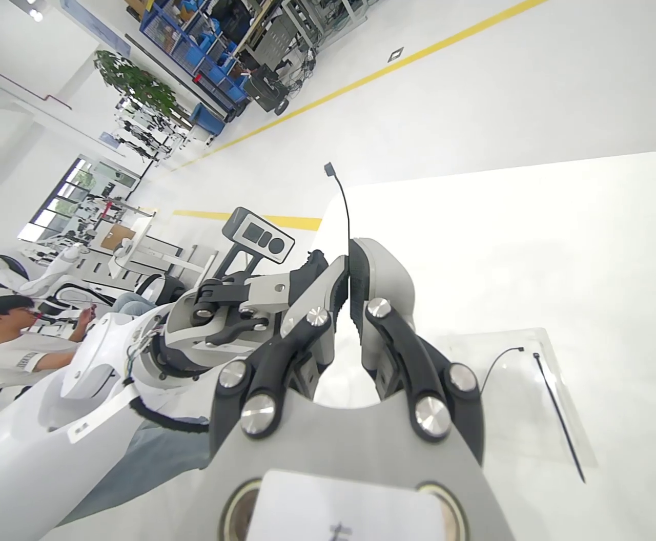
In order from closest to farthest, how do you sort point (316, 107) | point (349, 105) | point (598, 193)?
point (598, 193)
point (349, 105)
point (316, 107)

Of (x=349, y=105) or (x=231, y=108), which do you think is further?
(x=231, y=108)

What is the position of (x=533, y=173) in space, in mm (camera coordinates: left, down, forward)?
(-242, -104, 298)

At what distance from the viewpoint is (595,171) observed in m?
0.260

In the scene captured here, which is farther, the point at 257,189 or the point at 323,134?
the point at 257,189

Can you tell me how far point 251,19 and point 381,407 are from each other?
15.639 feet

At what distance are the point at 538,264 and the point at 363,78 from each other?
8.419ft

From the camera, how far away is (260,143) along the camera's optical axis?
3.138 meters

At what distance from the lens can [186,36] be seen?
3448mm

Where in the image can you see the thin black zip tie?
[345, 204]

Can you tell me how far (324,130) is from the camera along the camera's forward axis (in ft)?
7.294

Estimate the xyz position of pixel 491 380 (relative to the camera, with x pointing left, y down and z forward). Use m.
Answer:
(-0.147, 0.131, 0.234)

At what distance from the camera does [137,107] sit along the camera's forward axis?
179.85 inches

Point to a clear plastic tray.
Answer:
(513, 409)

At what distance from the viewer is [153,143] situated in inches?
201.80

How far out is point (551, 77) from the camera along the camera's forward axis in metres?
1.101

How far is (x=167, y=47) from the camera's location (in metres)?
3.600

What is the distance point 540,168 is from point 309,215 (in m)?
1.588

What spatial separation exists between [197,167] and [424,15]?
173.79 inches
